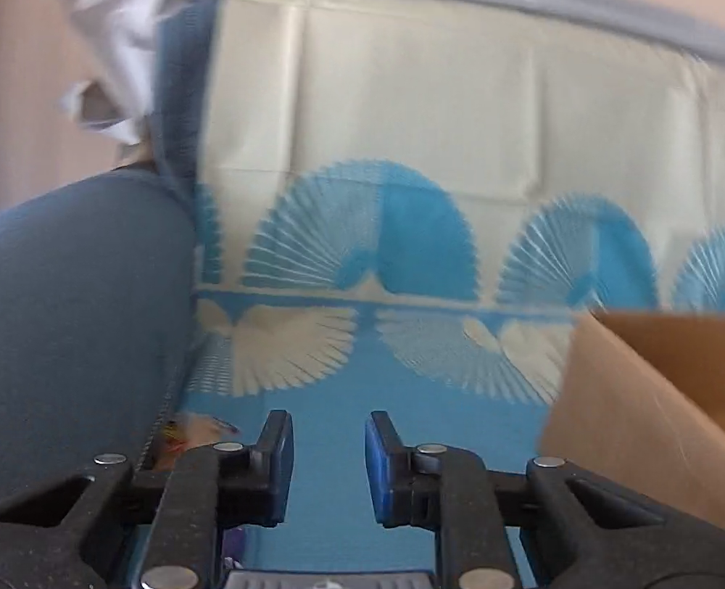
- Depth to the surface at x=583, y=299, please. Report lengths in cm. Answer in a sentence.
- The distance from the camera to the surface at x=583, y=299 is 67.1 cm.
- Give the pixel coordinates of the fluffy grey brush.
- I don't see any fluffy grey brush in this image.
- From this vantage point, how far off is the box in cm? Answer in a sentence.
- The camera sees the box at a depth of 28.1 cm.
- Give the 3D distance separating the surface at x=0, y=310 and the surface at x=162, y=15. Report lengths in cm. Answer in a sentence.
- The real-world distance between the surface at x=0, y=310 and the surface at x=162, y=15 is approximately 50.1 cm.
